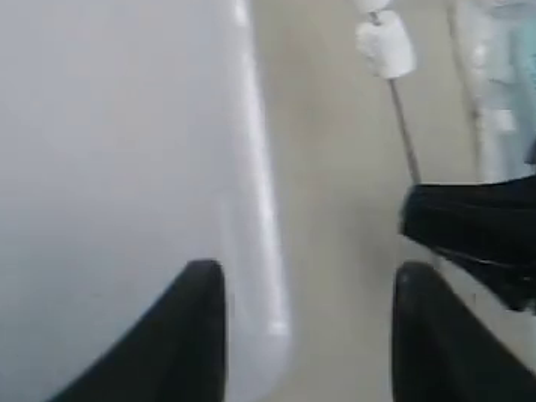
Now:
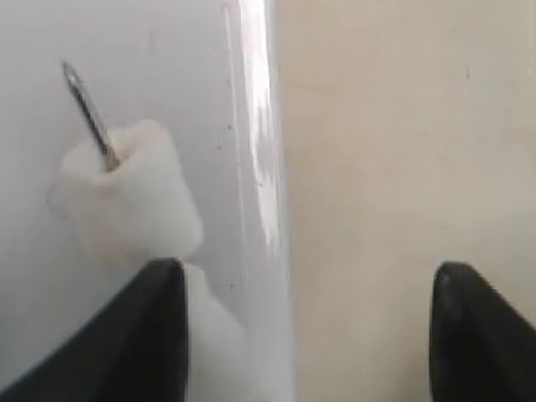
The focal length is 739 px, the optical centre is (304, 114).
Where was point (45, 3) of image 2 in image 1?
out of view
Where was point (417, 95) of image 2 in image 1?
[357, 83]
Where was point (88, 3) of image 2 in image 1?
out of view
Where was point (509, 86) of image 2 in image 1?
[433, 94]
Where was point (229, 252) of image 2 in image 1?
[233, 154]
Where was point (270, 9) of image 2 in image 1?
out of view
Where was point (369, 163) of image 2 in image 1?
[325, 123]
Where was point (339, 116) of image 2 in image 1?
[300, 84]
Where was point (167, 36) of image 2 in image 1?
[184, 5]
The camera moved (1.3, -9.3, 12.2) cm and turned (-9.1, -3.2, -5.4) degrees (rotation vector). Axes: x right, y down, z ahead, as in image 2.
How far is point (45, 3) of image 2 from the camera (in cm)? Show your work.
Match in image 1: out of view, so can't triangulate
Depth by eye ≈ 20.3 cm
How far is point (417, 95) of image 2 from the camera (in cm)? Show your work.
Match in image 1: (357, 83)
Lens distortion: small
Corrected for the turn = (357, 83) rotated by (9.1, 3.2, 5.4) degrees = (409, -29)
Shift in y = -29 - 95 = -124 px
Pixels from centre = -29 - 114 = -143 px
Depth = (focal length × move down - pixels from centre × move ahead) / shift = (739 × (-9.3) - (-143) × 12.2) / (-124) = (-6872.7 - (-1744.6)) / (-124) = -5128.1 / (-124) = 41.4 cm
